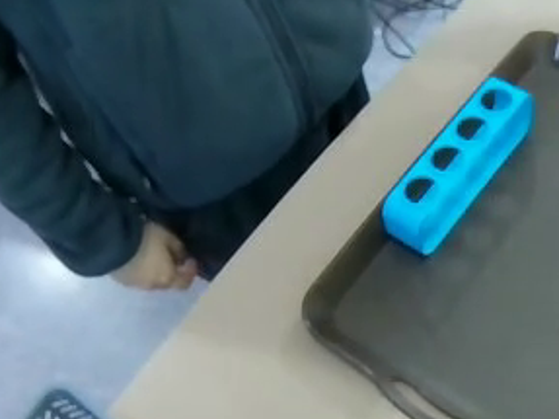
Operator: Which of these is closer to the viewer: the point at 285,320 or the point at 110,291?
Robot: point at 285,320
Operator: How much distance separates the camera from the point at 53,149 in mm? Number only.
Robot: 625
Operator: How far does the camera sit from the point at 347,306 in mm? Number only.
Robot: 601
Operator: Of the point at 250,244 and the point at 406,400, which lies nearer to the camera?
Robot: point at 406,400
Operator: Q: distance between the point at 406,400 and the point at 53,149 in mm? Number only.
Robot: 380
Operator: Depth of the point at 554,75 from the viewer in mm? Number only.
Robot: 671
